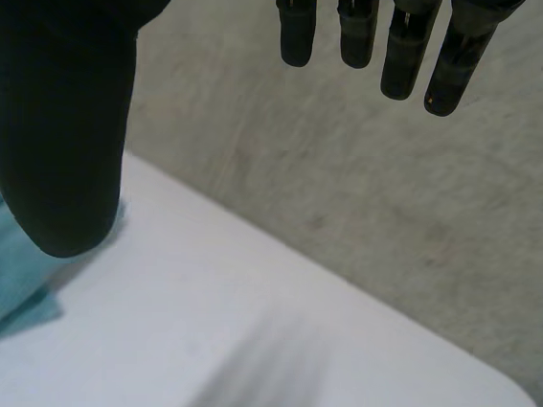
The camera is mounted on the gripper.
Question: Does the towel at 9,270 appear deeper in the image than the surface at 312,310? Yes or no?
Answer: No.

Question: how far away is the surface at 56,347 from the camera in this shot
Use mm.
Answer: I'd say 353 mm.

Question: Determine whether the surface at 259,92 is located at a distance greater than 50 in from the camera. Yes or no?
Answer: No.

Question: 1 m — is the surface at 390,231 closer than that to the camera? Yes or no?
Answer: Yes.

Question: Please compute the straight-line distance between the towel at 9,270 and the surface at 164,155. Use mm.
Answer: I get 476 mm.

